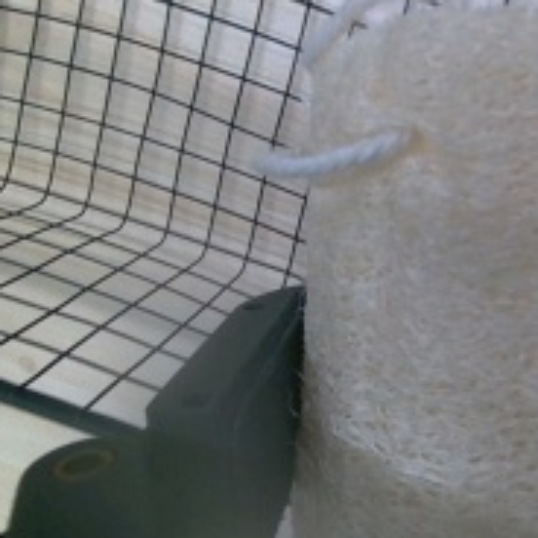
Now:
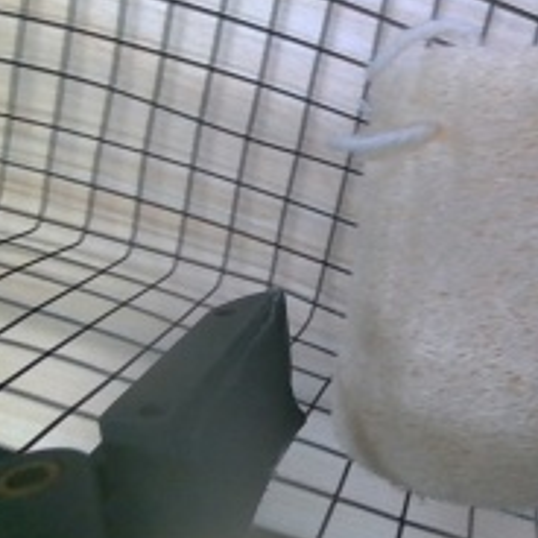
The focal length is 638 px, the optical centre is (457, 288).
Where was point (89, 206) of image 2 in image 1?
[129, 195]
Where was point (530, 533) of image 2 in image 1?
hidden
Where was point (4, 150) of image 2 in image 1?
[56, 142]
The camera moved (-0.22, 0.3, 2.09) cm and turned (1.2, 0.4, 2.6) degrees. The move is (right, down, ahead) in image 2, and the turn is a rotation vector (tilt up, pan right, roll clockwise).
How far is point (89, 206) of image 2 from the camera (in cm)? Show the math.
In image 1: (129, 195)
Lens distortion: small
Without the rotation = (129, 195) rotated by (-1.2, -0.4, -2.6) degrees = (121, 223)
Parallax in x = 121 - 89 = 32 px
Pixels from centre = 121 - 457 = -336 px
Depth = (focal length * move right - pixels from centre * move ahead) / parallax = (638 * (-0.22) - (-336) * 2.09) / 32 = (-140.36 - (-702.24)) / 32 = 561.88 / 32 = 17.6 cm
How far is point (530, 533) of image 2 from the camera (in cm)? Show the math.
In image 1: hidden, so can't triangulate
Depth ≈ 18.5 cm
